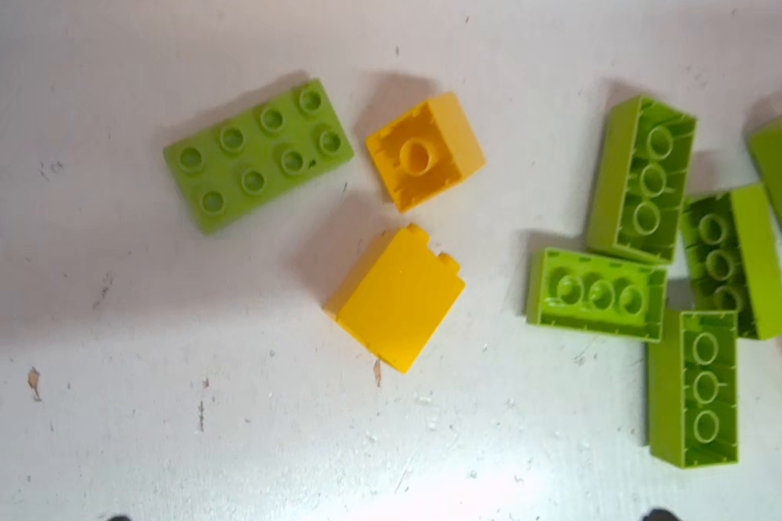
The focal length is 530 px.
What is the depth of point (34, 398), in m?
0.182
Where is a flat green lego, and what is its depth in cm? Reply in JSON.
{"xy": [257, 154], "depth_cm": 19.5}
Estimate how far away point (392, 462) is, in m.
0.215
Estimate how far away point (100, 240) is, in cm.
18.9
